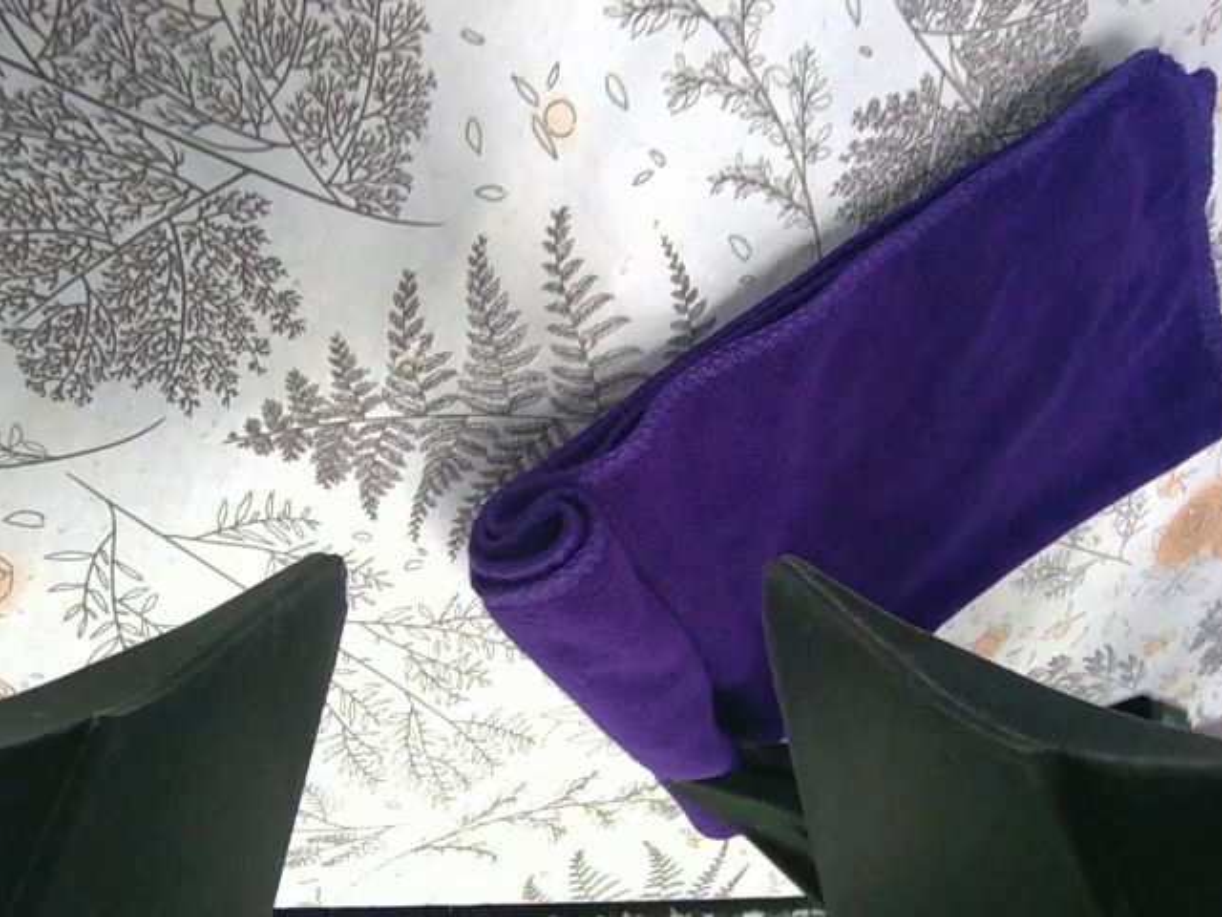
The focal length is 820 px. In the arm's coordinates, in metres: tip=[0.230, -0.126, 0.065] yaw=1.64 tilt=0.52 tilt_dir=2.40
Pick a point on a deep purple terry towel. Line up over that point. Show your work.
Deep purple terry towel: pixel (982, 373)
Going straight down, the gripper lands at: (455, 425)
Error right in the picture ≈ 0.163 m
Error up in the picture ≈ -0.008 m, after correcting for the viewing angle (in raw pixels, the point is above the landing spot)
Picture right, in the arm's axes = (cos(yaw), sin(yaw)) = (cos(1.64), sin(1.64)) = (-0.069, 0.998)
Picture up, in the arm's axes = (-sin(yaw), cos(yaw)) = (-0.998, -0.069)
Move = error right × picture right + error up × picture up = 0.163 × (-0.069, 0.998) + (-0.008) × (-0.998, -0.069) = (-0.003, 0.163) m
New position = tip + move = (0.230, -0.126) + (-0.003, 0.163) = (0.227, 0.037) m
Length of the move = √((-0.003)² + 0.163²) = 0.163 m
Lined up already (within 0.02 m)? 0.163 ≥ 0.02, so no
